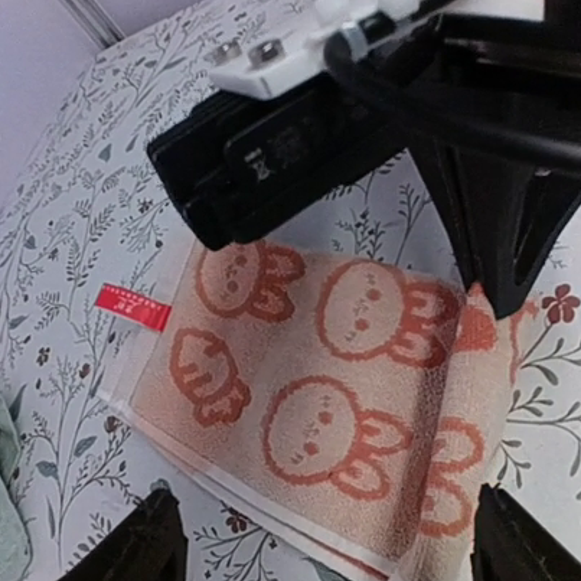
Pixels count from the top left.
Left/right direction to push the red tag to the cloth at (320,388): right.
Sliding the red tag over to the cloth at (320,388) would move it in the image in this vertical direction: down.
